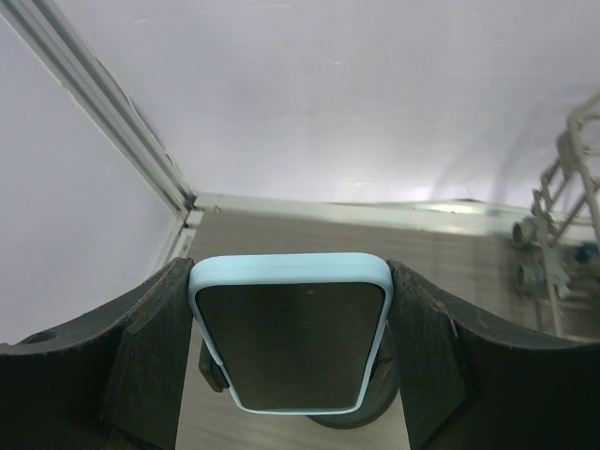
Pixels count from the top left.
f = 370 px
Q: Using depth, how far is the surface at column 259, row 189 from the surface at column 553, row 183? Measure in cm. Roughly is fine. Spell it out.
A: Thirty-three centimetres
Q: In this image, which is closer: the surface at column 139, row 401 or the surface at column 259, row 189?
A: The surface at column 139, row 401
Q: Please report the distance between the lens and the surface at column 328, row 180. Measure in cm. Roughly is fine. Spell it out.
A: Forty-five centimetres
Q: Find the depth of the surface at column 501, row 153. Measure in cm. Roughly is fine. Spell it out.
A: Thirty-five centimetres
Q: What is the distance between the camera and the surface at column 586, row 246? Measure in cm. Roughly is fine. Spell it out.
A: Twenty-four centimetres
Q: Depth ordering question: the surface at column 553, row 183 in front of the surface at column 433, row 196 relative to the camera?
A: Yes
